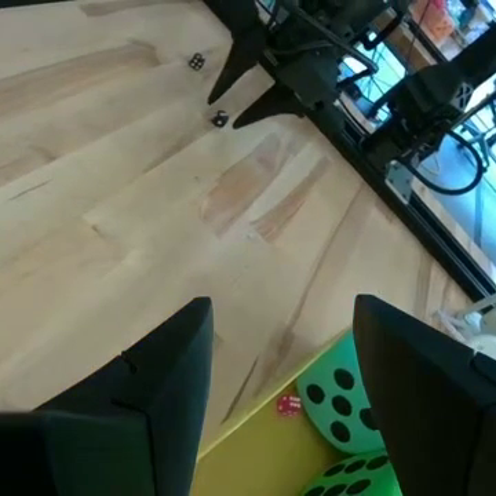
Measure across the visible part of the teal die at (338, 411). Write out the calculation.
Real span: about 7.9 cm
Edge pixels: (322, 354), (351, 454)
Apparent span = sqrt((351 - 322)^2 + (454 - 354)^2) = 104 px
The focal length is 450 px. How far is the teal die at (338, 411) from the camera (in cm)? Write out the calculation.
Distance from the camera = focal length * real span / apparent span = 450 * 7.9 / 104 = 34.2 cm
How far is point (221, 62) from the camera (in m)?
0.58
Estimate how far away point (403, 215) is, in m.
0.68
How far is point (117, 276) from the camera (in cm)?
32.4
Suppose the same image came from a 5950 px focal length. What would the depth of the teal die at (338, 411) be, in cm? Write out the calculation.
Distance from the camera = focal length * real span / apparent span = 5950 * 7.9 / 104 = 452.0 cm
